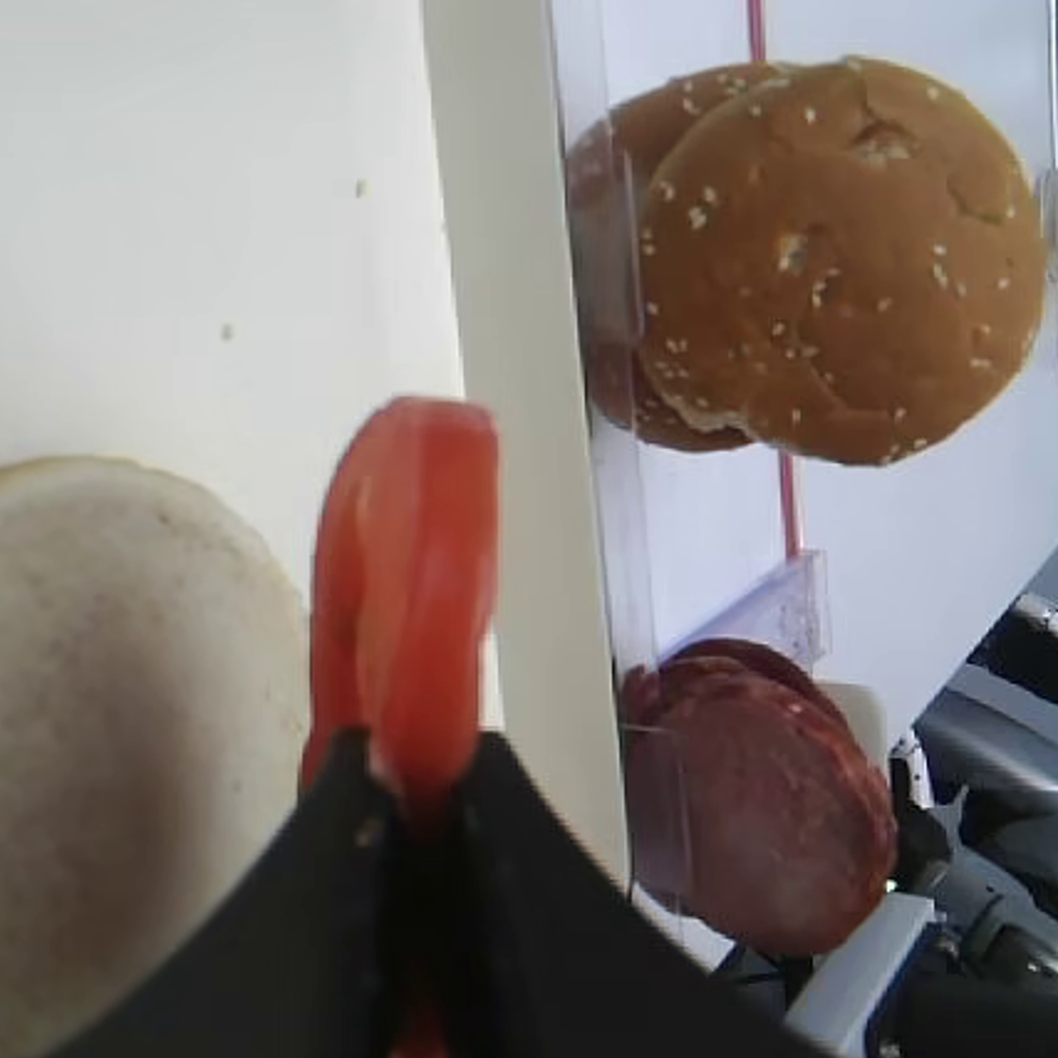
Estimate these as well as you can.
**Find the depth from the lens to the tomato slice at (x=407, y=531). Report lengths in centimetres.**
10.8 centimetres.

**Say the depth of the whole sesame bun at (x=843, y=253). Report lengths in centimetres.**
Somewhere near 23.9 centimetres.

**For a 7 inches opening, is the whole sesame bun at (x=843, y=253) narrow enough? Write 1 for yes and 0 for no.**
1

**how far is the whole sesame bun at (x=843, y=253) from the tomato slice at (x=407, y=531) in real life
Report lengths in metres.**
Estimated: 0.166 metres.

